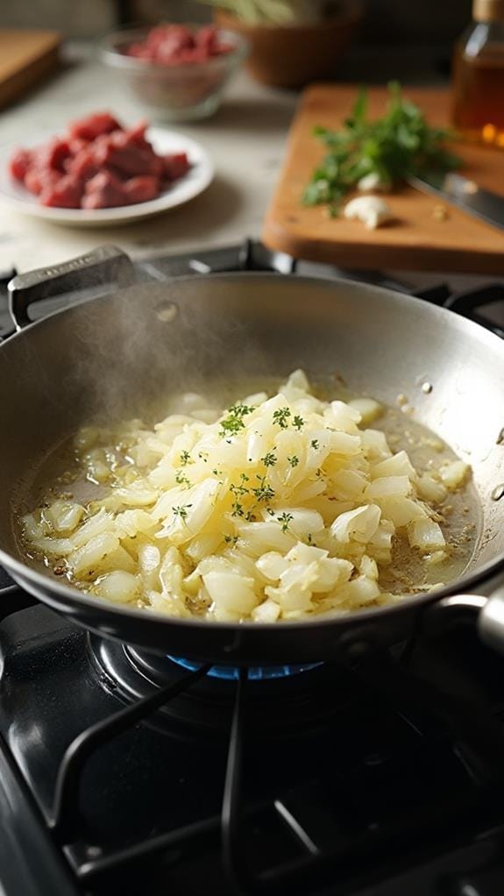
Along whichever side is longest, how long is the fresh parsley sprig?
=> Maybe 13.4cm.
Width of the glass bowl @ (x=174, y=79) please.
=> About 12.6cm across.
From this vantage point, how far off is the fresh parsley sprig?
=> That's 126.3cm.
